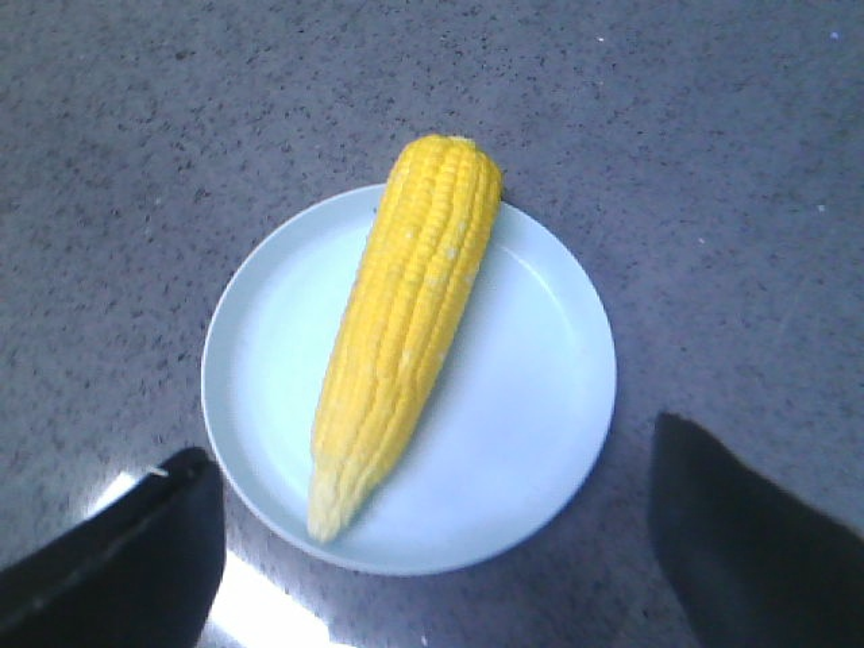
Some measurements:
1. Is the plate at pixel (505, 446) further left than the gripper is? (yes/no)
no
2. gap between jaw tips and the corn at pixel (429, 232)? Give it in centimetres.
approx. 17 cm
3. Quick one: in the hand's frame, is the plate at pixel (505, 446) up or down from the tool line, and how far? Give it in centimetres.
down by 9 cm
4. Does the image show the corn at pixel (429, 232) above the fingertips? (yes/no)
yes
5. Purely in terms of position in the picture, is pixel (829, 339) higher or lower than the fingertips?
higher
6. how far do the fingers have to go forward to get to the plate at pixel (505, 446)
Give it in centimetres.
approx. 16 cm
